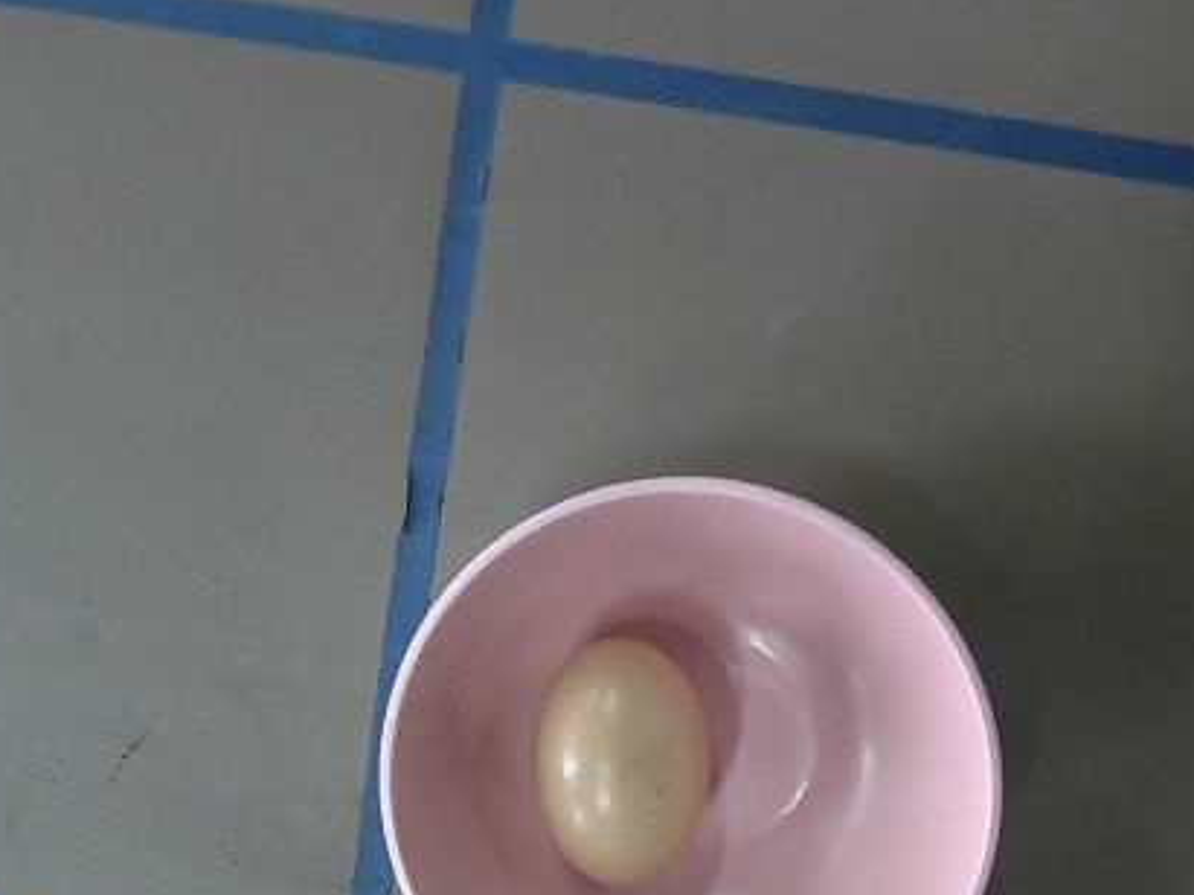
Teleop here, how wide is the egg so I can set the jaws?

4.3 centimeters

